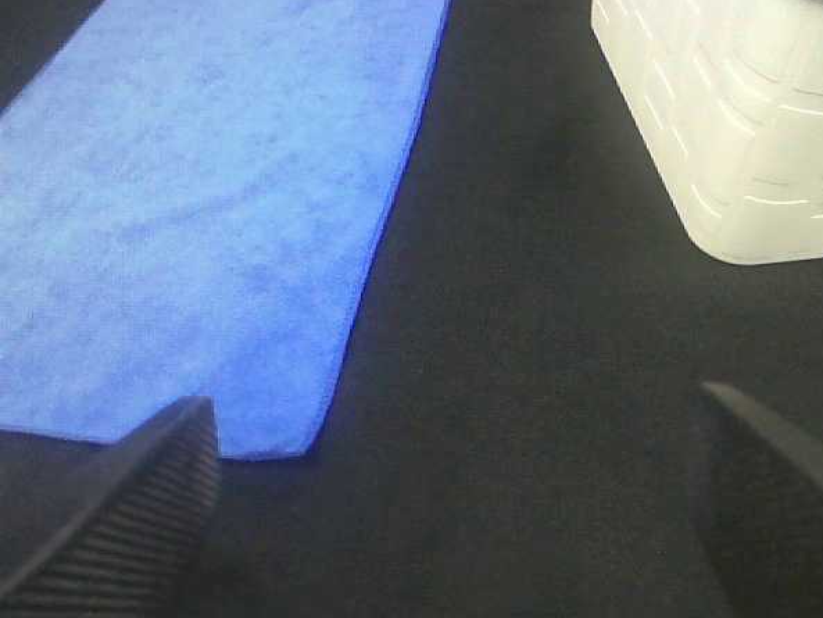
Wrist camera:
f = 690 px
what in-plane offset gets the end effector aligned with the bin near column 751, row 106 in the wrist cam view
(in inches)

6.2 in to the right, then 0.8 in up.

How far apart are the jaw tips and the towel near column 208, row 215, in inches?

15.2 in.

how much further forward from the gripper tips to the bin near column 751, row 106
(in inches)

9.8 in.

